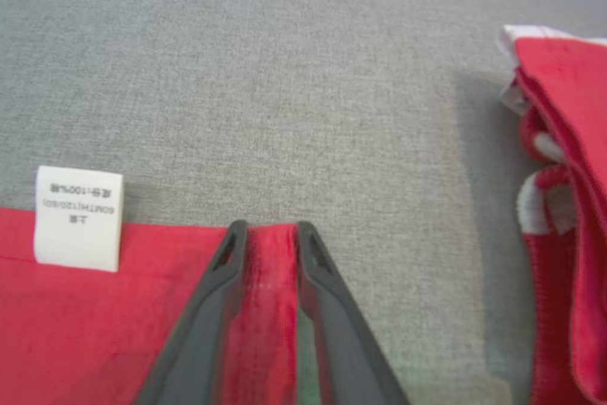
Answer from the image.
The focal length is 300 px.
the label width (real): 2.6cm
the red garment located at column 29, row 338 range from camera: 8.8cm
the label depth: 8.8cm
